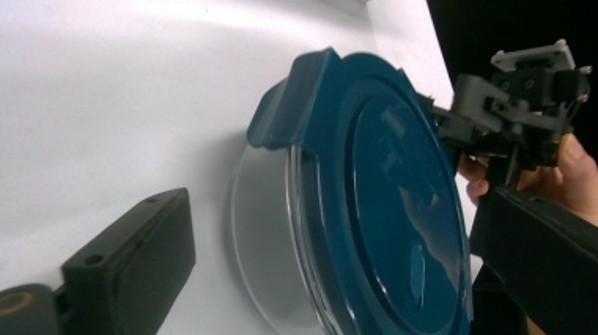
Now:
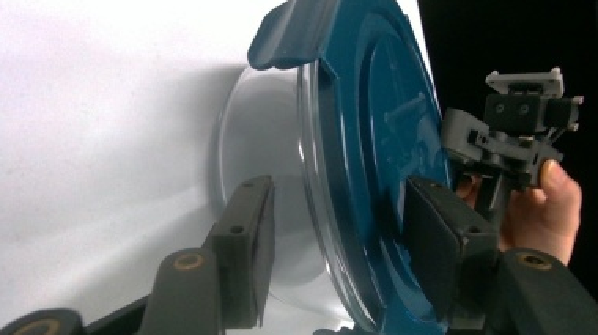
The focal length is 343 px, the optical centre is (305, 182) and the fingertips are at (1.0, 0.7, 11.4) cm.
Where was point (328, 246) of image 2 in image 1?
[317, 299]
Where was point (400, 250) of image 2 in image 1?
[394, 300]
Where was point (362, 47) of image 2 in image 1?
[348, 115]
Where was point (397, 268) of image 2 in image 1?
[391, 315]
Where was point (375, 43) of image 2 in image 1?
[363, 105]
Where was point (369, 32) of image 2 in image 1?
[356, 98]
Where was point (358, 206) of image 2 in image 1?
[341, 266]
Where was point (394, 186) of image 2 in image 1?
[382, 237]
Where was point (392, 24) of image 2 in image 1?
[383, 81]
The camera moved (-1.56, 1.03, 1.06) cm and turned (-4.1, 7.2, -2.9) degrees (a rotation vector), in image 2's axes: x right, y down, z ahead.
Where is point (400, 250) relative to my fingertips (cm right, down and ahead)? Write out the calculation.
Match in image 1: (394, 300)
Lens distortion: small
Without the rotation = (394, 300) rotated by (4.1, -7.2, 2.9) degrees = (343, 274)
Disparity in x = 343 - 400 = -57 px
Pixels from centre = 343 - 305 = 38 px
Depth = (focal length * move right - pixels from centre * move ahead) / disparity = (343 * (-1.56) - 38 * 1.06) / (-57) = (-535.08 - 40.28) / (-57) = -575.36 / (-57) = 10.1 cm
Right of the camera = (x - centre x) * depth / focal length = (400 - 305) * 10.1 / 343 = 2.8 cm
Down from the camera = (y - centre y) * depth / focal length = (250 - 182) * 10.1 / 343 = 2.0 cm
Offset = (right, down, depth) - fingertips = (2.8, 2.0, 10.1) - (1.0, 0.7, 11.4) = (1.8, 1.3, -1.3) cm
Between the fingers? yes
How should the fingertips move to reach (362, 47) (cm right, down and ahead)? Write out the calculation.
Match in image 1: (348, 115)
Lens distortion: small
Without the rotation = (348, 115) rotated by (4.1, -7.2, 2.9) degrees = (309, 91)
Disparity in x = 309 - 362 = -53 px
Pixels from centre = 309 - 305 = 4 px
Depth = (focal length * move right - pixels from centre * move ahead) / disparity = (343 * (-1.56) - 4 * 1.06) / (-53) = (-535.08 - 4.24) / (-53) = -539.32 / (-53) = 10.2 cm
Right of the camera = (x - centre x) * depth / focal length = (362 - 305) * 10.2 / 343 = 1.7 cm
Down from the camera = (y - centre y) * depth / focal length = (47 - 182) * 10.2 / 343 = -4.0 cm
Offset = (right, down, depth) - fingertips = (1.7, -4.0, 10.2) - (1.0, 0.7, 11.4) = (0.7, -4.7, -1.2) cm
Between the fingers? no
